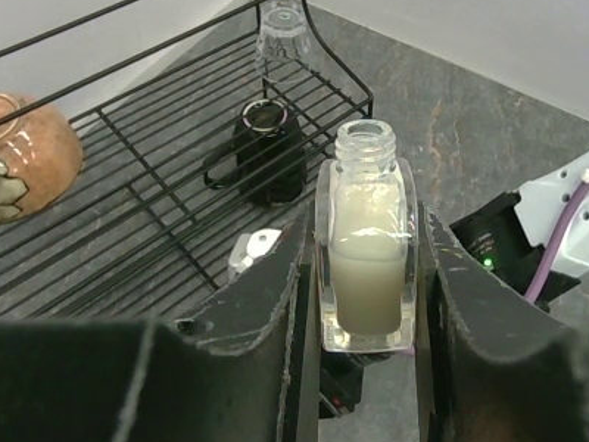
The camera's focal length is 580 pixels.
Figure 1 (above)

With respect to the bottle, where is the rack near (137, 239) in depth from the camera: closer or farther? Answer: farther
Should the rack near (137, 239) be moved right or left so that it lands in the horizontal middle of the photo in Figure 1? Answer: right
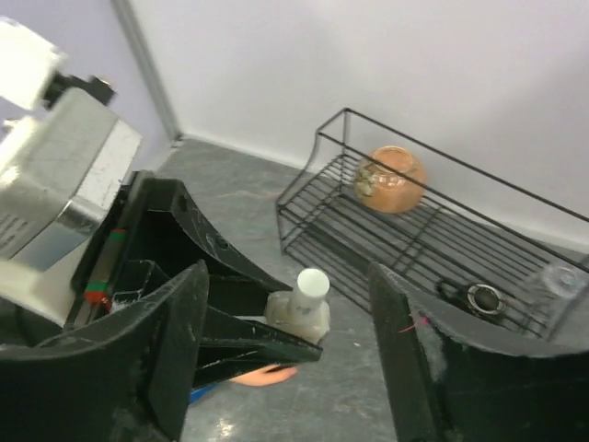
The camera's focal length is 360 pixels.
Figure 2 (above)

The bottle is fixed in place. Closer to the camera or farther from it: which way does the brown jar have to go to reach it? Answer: closer
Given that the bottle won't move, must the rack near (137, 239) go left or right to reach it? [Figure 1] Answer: right
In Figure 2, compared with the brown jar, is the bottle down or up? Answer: down
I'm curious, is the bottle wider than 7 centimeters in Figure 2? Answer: no
